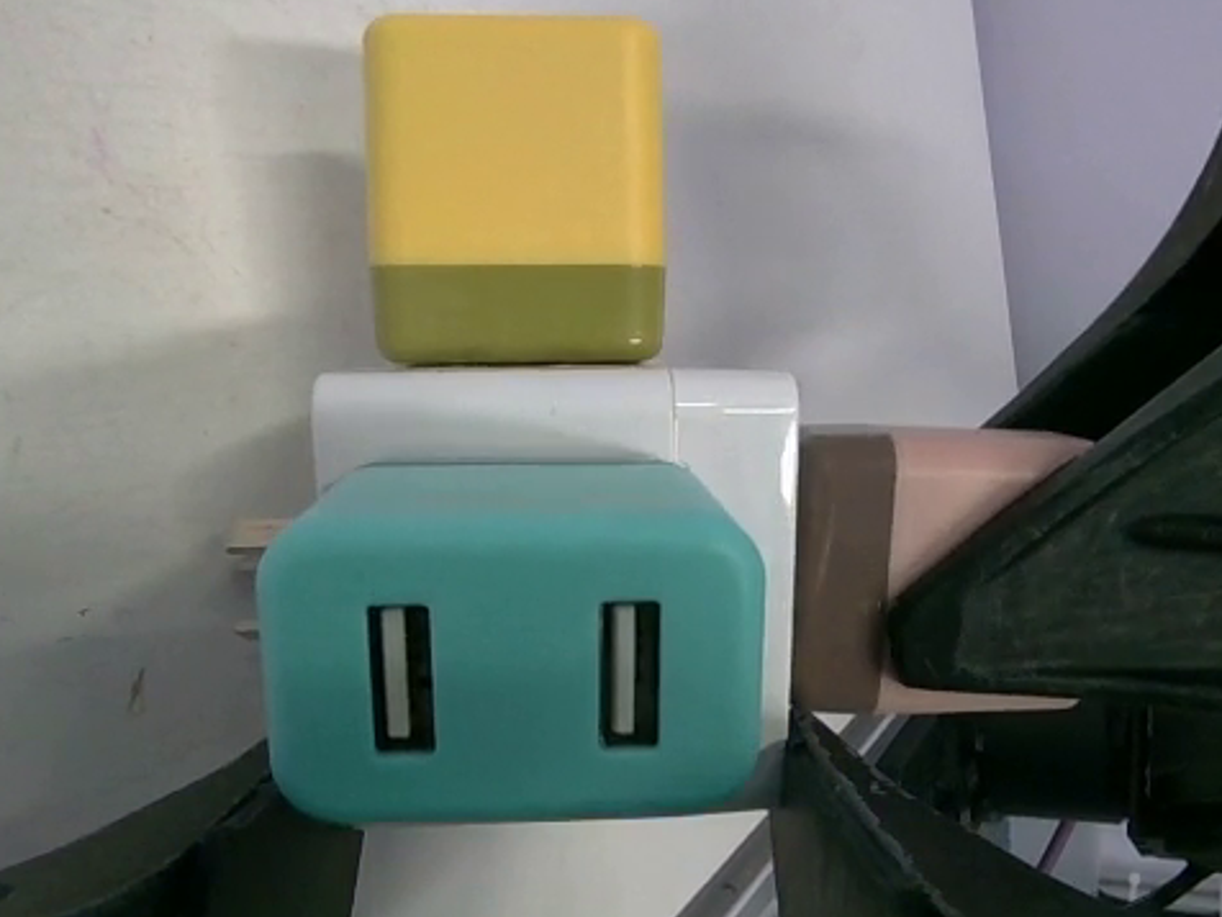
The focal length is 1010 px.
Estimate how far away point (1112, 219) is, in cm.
59.7
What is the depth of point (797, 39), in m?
0.345
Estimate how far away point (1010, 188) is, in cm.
62.1
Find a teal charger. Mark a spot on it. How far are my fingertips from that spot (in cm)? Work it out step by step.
Where the fingertips would meet: at (577, 722), depth ≈ 14.9 cm
Teal charger: at (504, 640), depth ≈ 9.3 cm
Forward = object depth - fingertip depth = 9.3 - 14.9 = -5.6 cm
Right of the fingertips ≈ -0.4 cm
Down from the fingertips ≈ -1.4 cm
Total distance = √(forward² + right² + down²) = √((-5.6)² + (-0.4)² + (-1.4)²) = 5.8 cm
